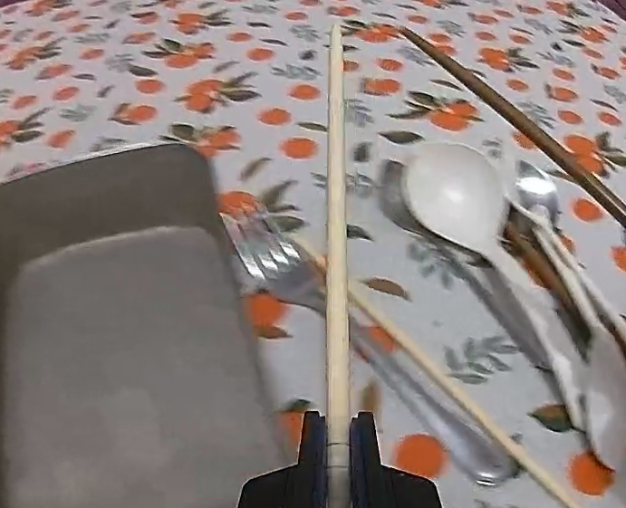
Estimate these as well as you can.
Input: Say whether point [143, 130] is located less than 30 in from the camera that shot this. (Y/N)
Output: Y.
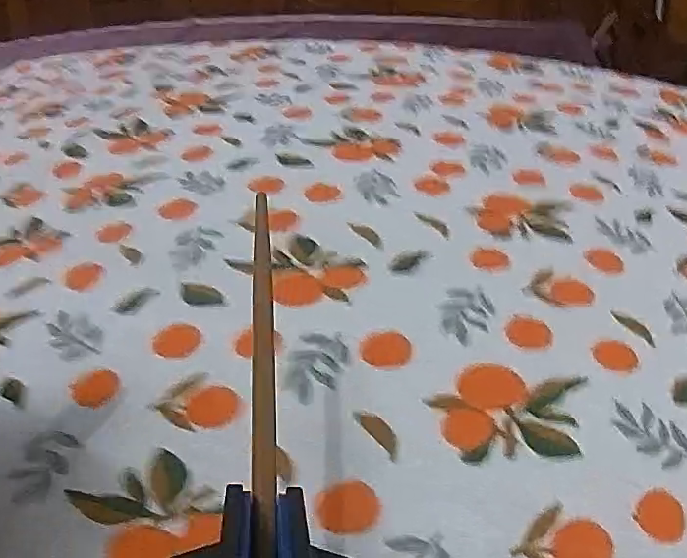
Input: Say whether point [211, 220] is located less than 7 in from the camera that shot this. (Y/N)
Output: N.
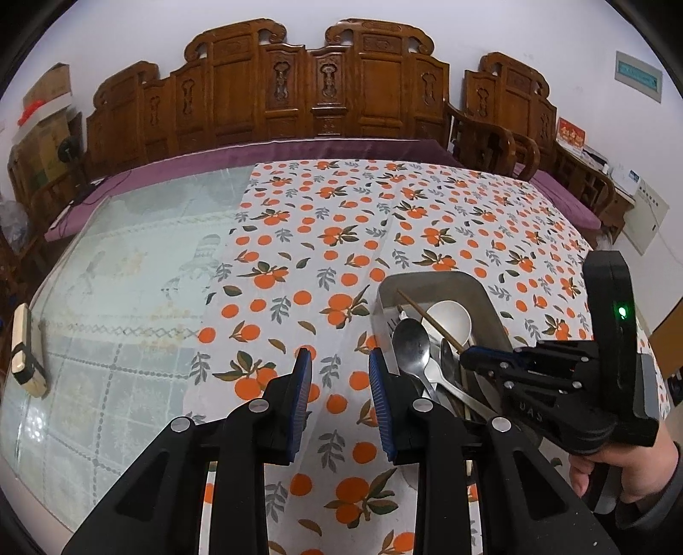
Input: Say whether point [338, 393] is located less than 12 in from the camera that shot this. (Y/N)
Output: Y.
